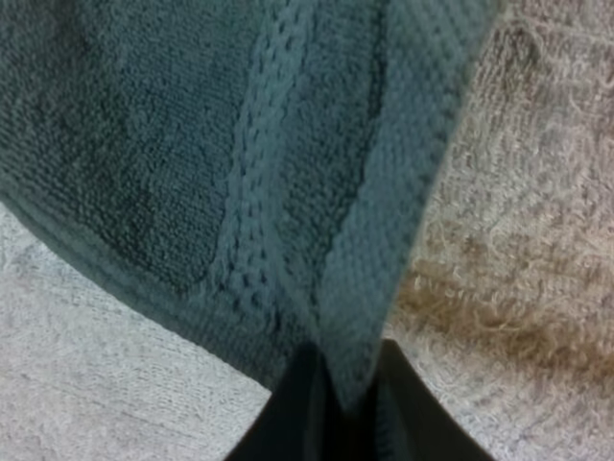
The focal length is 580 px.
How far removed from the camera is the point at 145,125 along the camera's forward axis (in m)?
0.141

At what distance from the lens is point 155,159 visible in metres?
0.140

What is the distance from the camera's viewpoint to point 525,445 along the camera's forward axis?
165mm

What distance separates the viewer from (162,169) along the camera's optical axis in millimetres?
140

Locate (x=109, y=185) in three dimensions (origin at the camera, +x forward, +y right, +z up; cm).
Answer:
(14.2, -4.9, 1.3)

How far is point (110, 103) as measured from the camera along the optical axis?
14.2 cm

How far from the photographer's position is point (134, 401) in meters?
0.203

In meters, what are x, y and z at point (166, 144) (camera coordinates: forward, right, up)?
(0.140, -0.035, 0.023)

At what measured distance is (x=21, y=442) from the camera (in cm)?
21.9

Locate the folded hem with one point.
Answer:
(369, 289)

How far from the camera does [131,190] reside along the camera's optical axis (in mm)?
141
